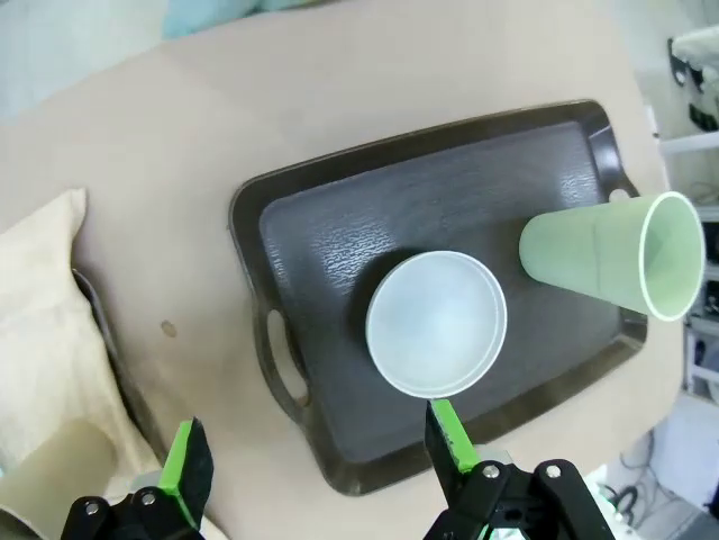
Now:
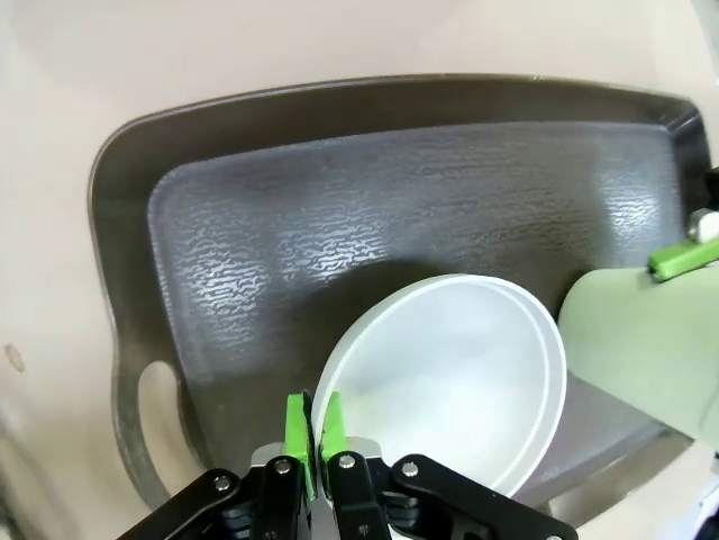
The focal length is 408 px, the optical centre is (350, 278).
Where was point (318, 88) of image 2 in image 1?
[346, 152]
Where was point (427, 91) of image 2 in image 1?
[403, 143]
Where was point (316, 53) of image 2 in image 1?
[338, 125]
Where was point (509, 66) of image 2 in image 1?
[454, 110]
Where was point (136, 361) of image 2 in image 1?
[265, 308]
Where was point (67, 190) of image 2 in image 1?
[204, 221]
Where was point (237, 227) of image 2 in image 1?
[310, 230]
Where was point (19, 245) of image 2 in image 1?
[172, 257]
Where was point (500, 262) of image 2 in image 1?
[461, 231]
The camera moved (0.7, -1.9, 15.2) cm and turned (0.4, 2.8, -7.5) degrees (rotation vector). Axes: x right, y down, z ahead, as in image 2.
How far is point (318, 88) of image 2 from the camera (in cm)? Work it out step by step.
Same point in image 1: (346, 152)
Lens distortion: too large to triangulate
Estimated depth ≈ 15.0 cm
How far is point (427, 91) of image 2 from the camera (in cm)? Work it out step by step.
Same point in image 1: (403, 143)
Lens distortion: too large to triangulate
Estimated depth ≈ 16.5 cm
